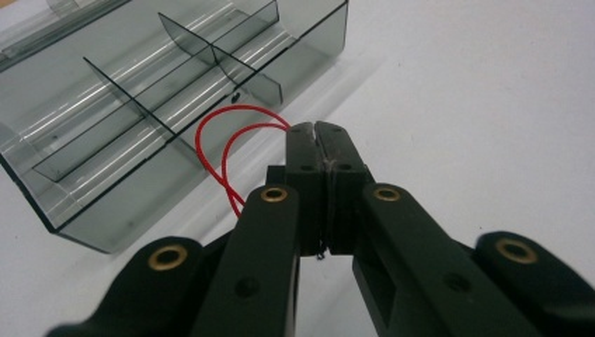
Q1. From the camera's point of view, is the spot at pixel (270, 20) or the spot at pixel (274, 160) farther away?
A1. the spot at pixel (270, 20)

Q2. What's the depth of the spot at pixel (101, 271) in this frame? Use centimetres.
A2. 15 centimetres

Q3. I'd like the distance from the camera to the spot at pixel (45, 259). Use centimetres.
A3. 15 centimetres

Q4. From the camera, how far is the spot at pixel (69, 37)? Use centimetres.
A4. 19 centimetres

